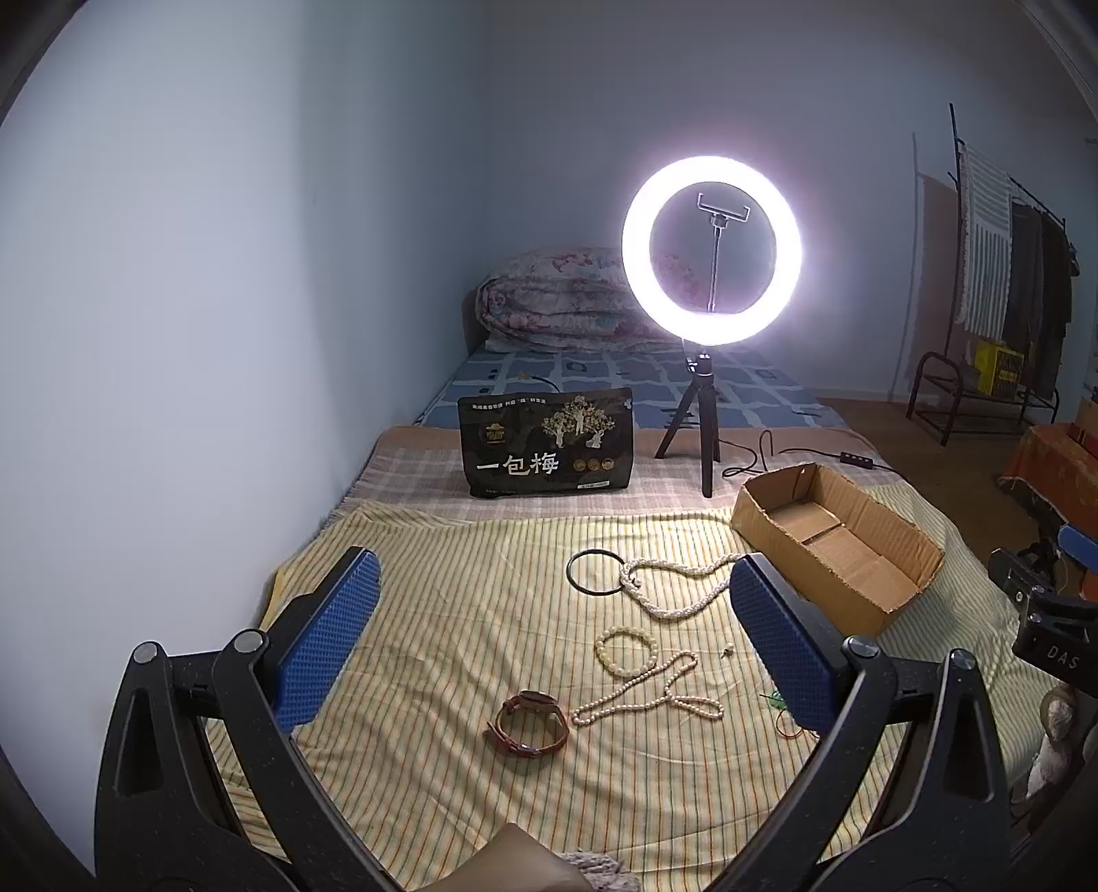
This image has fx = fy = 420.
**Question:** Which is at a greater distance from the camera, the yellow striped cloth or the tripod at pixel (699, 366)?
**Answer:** tripod

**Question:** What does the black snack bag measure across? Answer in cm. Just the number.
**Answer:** 14.3

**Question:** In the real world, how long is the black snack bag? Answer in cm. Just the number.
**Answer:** 23.6

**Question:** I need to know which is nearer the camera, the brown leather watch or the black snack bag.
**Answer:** brown leather watch

